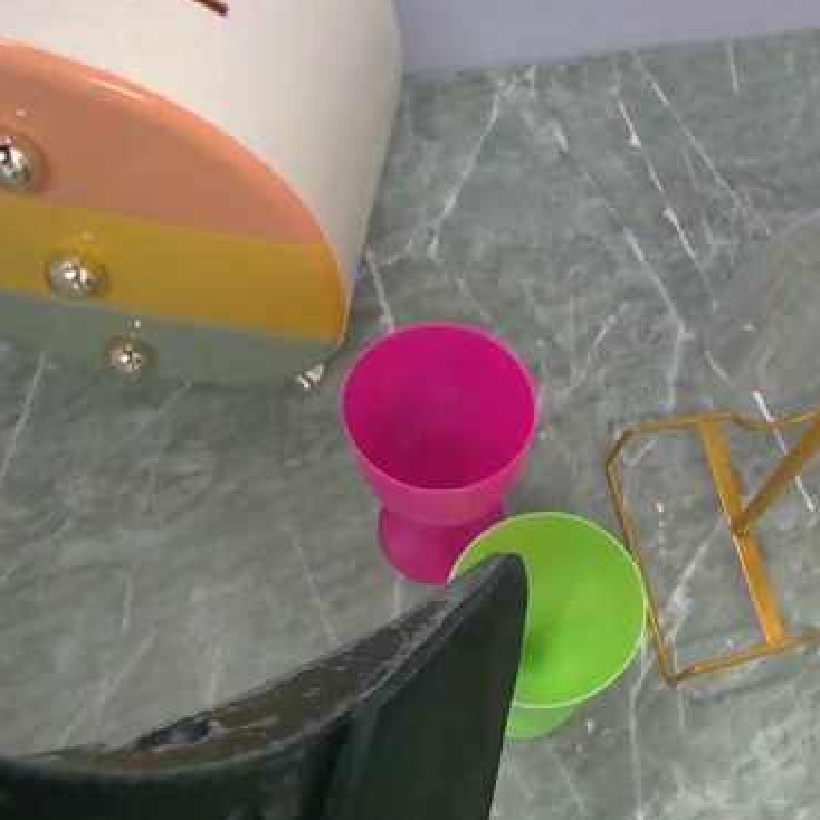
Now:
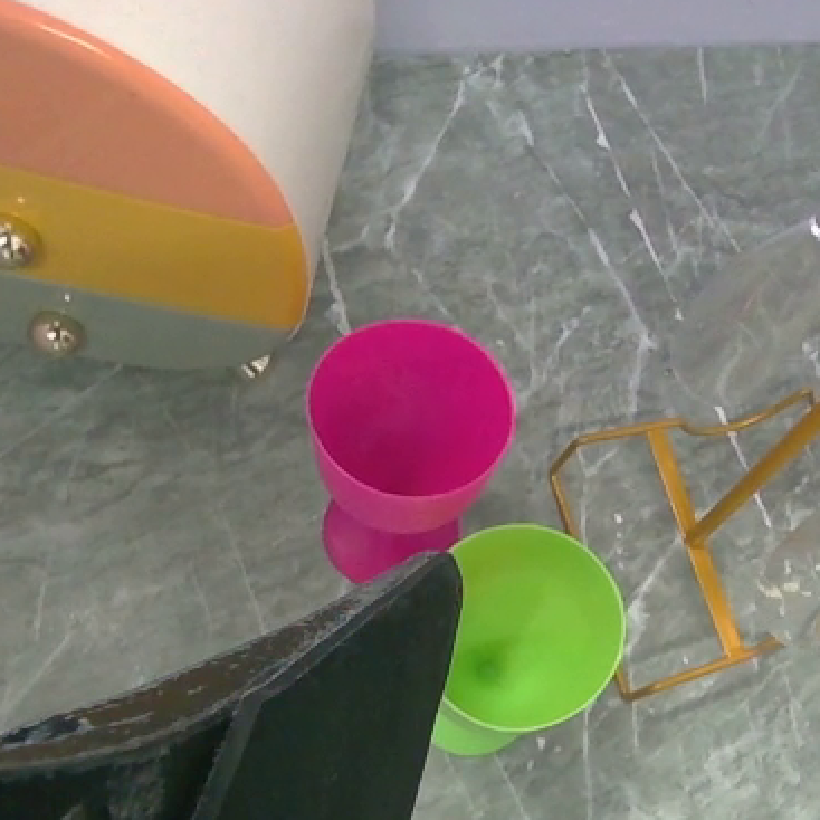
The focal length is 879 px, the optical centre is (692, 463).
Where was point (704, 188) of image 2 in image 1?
[738, 180]
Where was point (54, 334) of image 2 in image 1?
[127, 357]
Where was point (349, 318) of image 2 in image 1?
[396, 327]
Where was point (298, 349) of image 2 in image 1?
[347, 359]
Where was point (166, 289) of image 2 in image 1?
[219, 309]
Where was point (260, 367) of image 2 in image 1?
[314, 378]
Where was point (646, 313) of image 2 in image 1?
[683, 306]
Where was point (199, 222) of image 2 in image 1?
[240, 245]
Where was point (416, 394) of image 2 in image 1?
[449, 394]
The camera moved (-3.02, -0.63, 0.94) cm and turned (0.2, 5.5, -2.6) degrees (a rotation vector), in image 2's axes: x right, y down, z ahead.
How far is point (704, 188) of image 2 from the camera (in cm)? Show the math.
Match in image 1: (738, 180)
Lens distortion: small
Corrected for the turn = (738, 180) rotated by (-0.2, -5.5, 2.6) degrees = (666, 184)
Shift in x = 666 - 704 = -38 px
Pixels from centre = 666 - 692 = -26 px
Depth = (focal length * move right - pixels from centre * move ahead) / shift = (879 * (-3.02) - (-26) * 0.94) / (-38) = (-2654.58 - (-24.44)) / (-38) = -2630.14 / (-38) = 69.2 cm
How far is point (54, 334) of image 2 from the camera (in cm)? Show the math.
Match in image 1: (127, 357)
Lens distortion: too large to triangulate
Depth ≈ 42.3 cm
